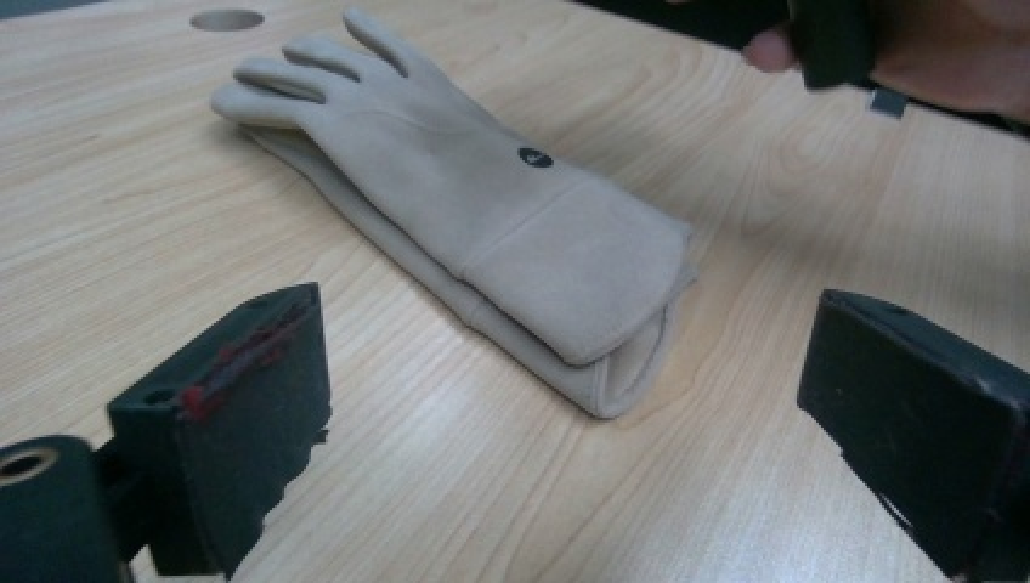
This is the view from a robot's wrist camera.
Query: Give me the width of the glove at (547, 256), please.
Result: 74 millimetres.
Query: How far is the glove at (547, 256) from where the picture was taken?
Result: 186 millimetres.
